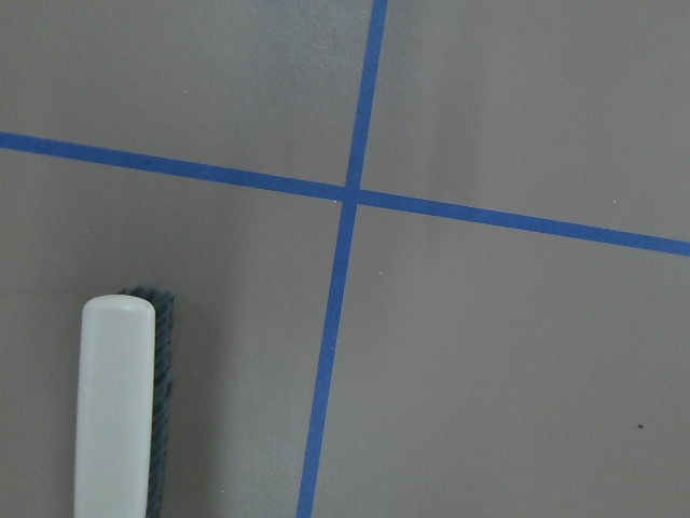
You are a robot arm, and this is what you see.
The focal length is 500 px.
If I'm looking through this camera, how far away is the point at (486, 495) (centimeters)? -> Around 34cm
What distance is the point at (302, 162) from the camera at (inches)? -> Around 13in
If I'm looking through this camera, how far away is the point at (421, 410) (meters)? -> Around 0.34m
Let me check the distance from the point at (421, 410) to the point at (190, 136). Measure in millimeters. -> Around 237mm
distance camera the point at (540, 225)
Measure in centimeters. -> Around 35cm
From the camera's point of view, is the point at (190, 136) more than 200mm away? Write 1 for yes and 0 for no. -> 1
